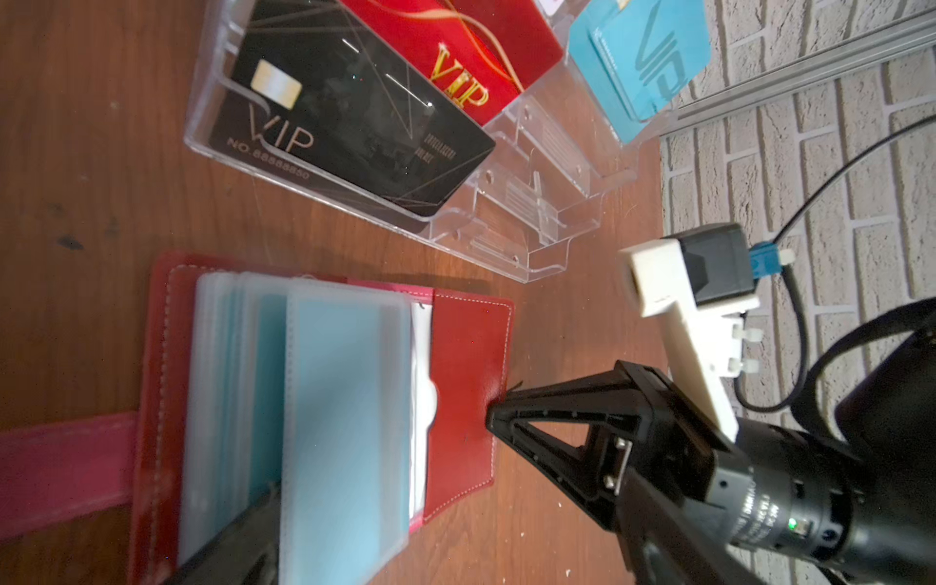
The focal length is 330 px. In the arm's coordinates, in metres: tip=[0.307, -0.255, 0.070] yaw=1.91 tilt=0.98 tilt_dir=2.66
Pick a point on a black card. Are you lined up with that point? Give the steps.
Black card: pixel (349, 137)
Where the gripper would land if it went straight down: (375, 464)
Error right in the image ~ -0.022 m
Error up in the image ~ 0.106 m
Image right, in the arm's axes = (cos(yaw), sin(yaw)) = (cos(1.91), sin(1.91)) = (-0.333, 0.943)
Image up, in the arm's axes = (-sin(yaw), cos(yaw)) = (-0.943, -0.333)
Move = error right * image right + error up * image up = -0.022 * (-0.333, 0.943) + 0.106 * (-0.943, -0.333) = (-0.093, -0.056) m
New position = tip + move = (0.307, -0.255) + (-0.093, -0.056) = (0.214, -0.311) m
Length of the move = sqrt((-0.093)**2 + (-0.056)**2) = 0.109 m
Lined up (within 0.02 m)? 0.109 >= 0.02, so no
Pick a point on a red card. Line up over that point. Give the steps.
Red card: pixel (456, 55)
Where the gripper would land if it went straight down: (375, 464)
Error right in the image ~ 0.004 m
Error up in the image ~ 0.137 m
Image right, in the arm's axes = (cos(yaw), sin(yaw)) = (cos(1.91), sin(1.91)) = (-0.333, 0.943)
Image up, in the arm's axes = (-sin(yaw), cos(yaw)) = (-0.943, -0.333)
Move = error right * image right + error up * image up = 0.004 * (-0.333, 0.943) + 0.137 * (-0.943, -0.333) = (-0.131, -0.042) m
New position = tip + move = (0.307, -0.255) + (-0.131, -0.042) = (0.176, -0.297) m
Length of the move = sqrt((-0.131)**2 + (-0.042)**2) = 0.138 m
Already lined up (within 0.02 m)? 0.138 >= 0.02, so no
